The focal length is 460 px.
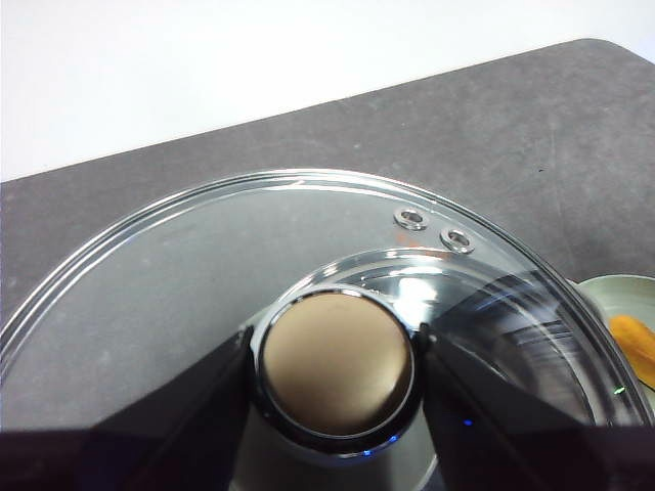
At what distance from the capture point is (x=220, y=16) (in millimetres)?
631

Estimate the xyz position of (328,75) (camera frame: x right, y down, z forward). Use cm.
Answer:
(-1.1, -27.6, 75.1)

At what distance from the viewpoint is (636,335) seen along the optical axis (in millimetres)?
453

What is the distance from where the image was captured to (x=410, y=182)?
643 mm

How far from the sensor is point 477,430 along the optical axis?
0.092 metres

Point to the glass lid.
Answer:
(165, 266)

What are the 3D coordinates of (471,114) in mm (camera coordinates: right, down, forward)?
(221, -215, 757)

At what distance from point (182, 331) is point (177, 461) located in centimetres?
9.1

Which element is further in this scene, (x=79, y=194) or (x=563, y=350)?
(x=79, y=194)

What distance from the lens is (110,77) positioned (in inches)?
24.56

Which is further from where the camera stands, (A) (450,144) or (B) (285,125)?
(B) (285,125)

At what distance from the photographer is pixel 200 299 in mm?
177

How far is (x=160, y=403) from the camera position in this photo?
88 mm

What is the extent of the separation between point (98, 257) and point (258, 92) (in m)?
0.596

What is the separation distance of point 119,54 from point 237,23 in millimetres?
162

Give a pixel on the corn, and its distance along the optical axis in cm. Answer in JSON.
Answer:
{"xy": [637, 345], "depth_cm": 44.6}

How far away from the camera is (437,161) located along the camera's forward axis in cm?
67.5

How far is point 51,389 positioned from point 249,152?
579 millimetres

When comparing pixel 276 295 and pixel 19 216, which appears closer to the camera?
pixel 276 295
